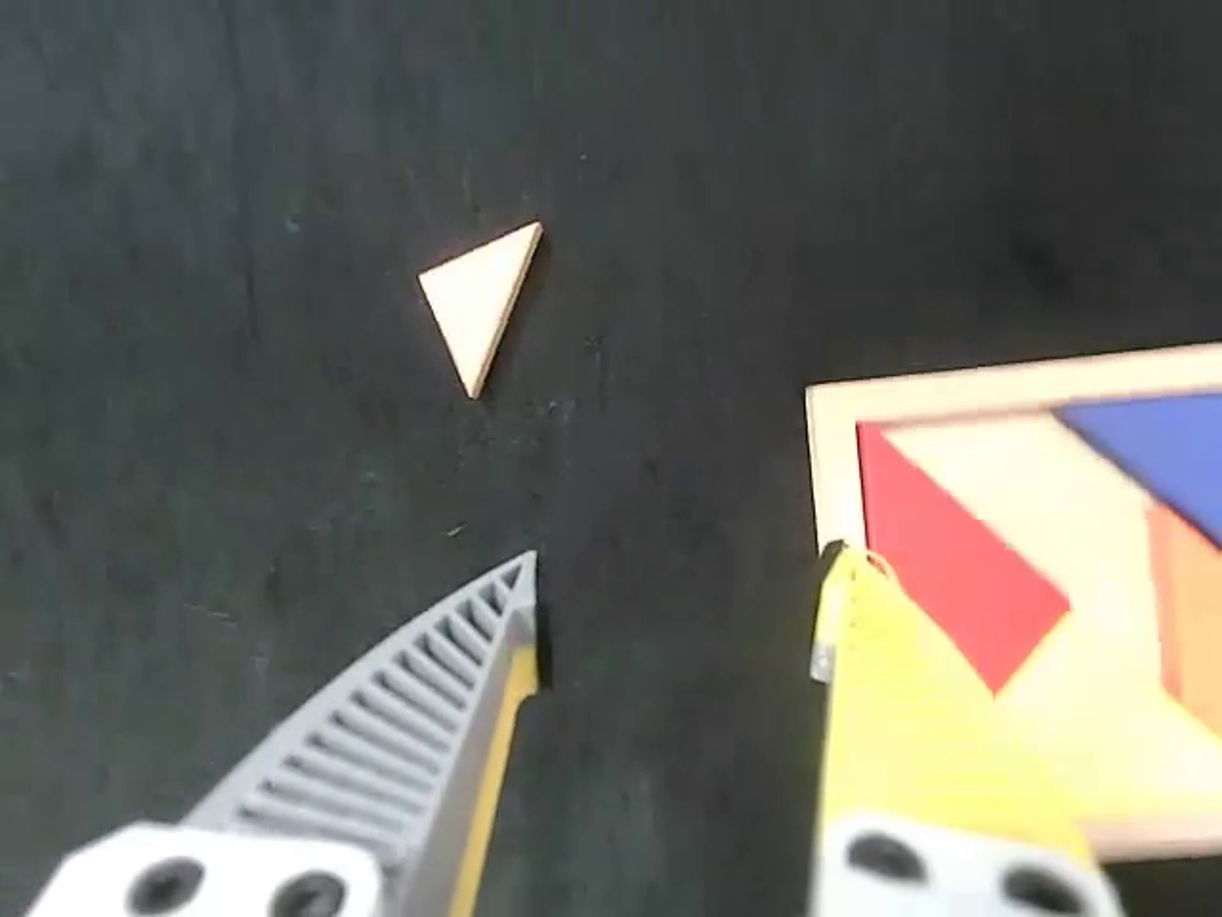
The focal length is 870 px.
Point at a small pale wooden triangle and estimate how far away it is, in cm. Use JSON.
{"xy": [480, 304], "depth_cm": 22.7}
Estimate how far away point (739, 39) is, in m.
0.228
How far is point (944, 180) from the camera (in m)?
0.224
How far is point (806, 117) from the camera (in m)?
0.227
